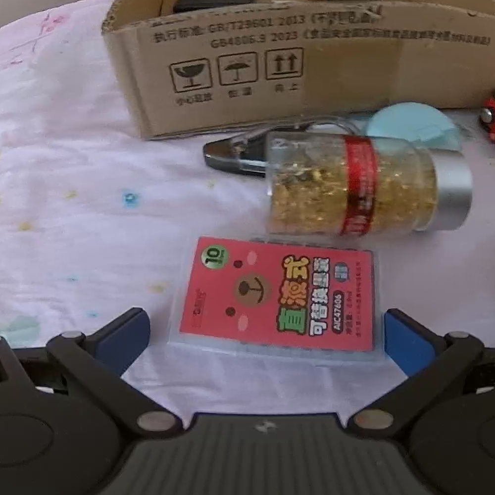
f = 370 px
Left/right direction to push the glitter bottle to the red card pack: left.
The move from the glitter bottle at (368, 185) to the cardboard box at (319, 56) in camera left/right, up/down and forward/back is 12 millimeters left, 70 millimeters up and 35 millimeters forward.
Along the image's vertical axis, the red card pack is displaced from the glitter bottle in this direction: down.
